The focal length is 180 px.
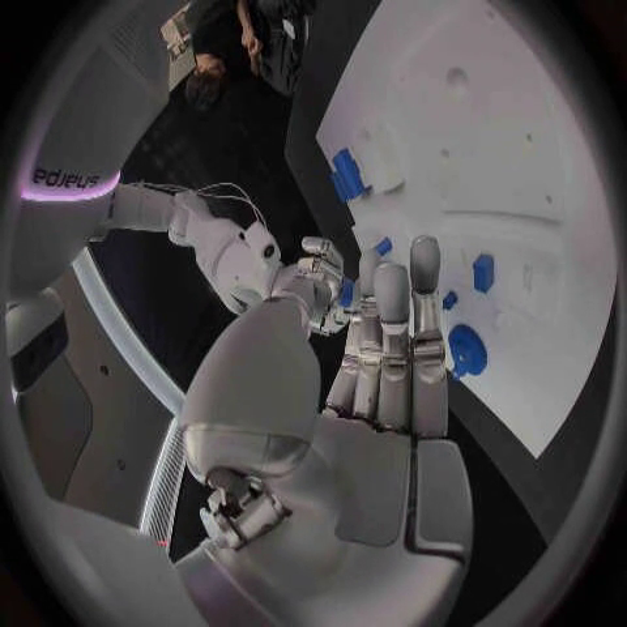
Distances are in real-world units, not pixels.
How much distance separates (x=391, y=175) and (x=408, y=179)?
1.9cm

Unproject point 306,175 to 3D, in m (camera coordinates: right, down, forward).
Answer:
(-0.027, -0.341, 0.481)

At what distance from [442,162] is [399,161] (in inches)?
2.38

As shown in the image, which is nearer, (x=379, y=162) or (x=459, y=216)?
(x=459, y=216)

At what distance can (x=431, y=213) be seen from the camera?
151 mm

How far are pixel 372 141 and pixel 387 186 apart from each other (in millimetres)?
43

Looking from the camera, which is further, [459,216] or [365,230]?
[365,230]

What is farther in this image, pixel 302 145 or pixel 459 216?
pixel 302 145

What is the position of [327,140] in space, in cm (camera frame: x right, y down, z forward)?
(2.2, -24.5, 25.4)

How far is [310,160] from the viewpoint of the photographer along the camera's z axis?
385 millimetres

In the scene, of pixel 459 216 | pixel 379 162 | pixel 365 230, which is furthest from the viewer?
pixel 365 230

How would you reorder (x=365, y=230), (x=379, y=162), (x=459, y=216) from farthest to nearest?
1. (x=365, y=230)
2. (x=379, y=162)
3. (x=459, y=216)

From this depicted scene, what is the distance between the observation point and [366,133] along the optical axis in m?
0.148

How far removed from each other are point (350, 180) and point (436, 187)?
130 millimetres

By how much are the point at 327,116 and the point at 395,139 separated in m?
0.141

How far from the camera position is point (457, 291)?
0.545 ft

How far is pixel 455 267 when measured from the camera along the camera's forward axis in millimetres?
153

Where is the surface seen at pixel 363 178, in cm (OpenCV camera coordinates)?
(6.8, -15.1, 21.3)

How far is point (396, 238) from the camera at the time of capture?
23.7 cm

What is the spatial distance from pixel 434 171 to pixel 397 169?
0.050 m

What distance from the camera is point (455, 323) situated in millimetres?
195

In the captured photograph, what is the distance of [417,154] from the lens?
0.410ft

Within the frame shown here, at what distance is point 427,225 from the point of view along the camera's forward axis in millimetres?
165
